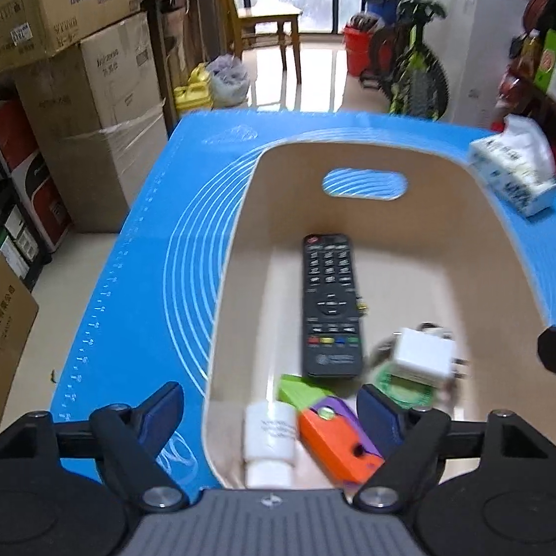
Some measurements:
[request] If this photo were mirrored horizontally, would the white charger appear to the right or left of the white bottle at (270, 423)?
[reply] left
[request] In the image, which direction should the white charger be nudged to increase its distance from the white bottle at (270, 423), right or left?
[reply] right
